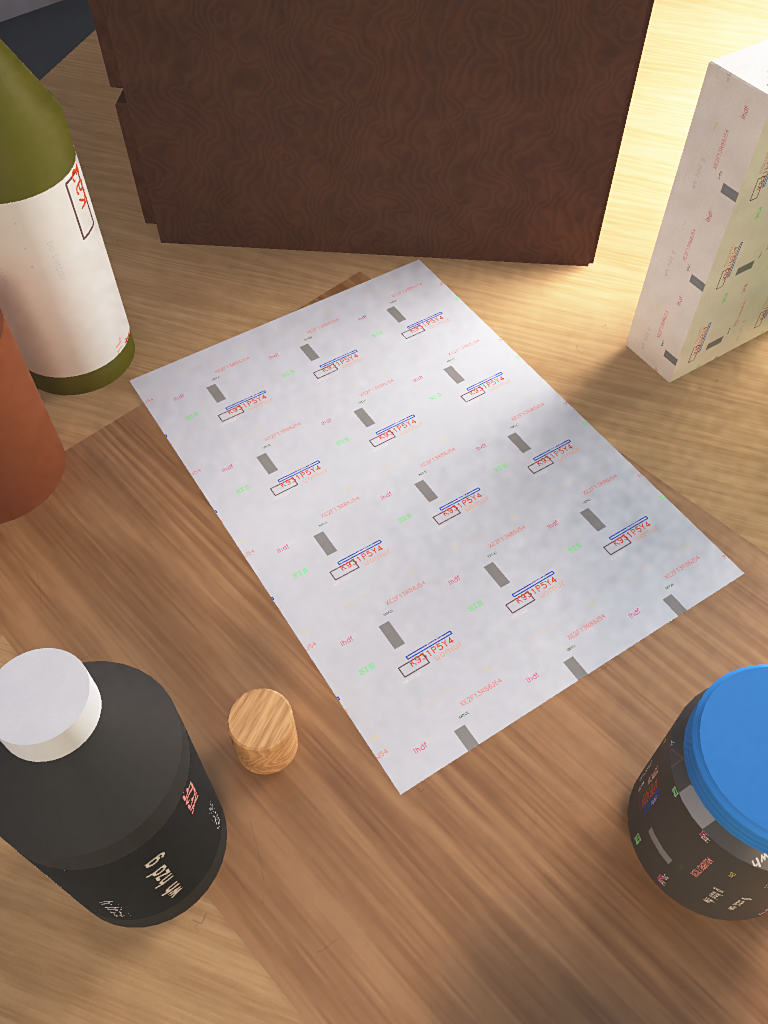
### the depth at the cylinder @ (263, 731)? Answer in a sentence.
The camera is 37.3cm from the cylinder @ (263, 731).

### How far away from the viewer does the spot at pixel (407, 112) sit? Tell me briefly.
Maybe 52.0cm.

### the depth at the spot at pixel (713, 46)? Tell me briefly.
Around 77.0cm.

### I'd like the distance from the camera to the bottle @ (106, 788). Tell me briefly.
Roughly 27.0cm from the viewpoint.

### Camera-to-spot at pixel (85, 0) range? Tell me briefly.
Approximately 239.7cm.

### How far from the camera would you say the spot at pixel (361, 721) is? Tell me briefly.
Depth: 40.7cm.

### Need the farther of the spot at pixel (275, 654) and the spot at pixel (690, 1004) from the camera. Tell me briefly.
The spot at pixel (275, 654), I'd say.

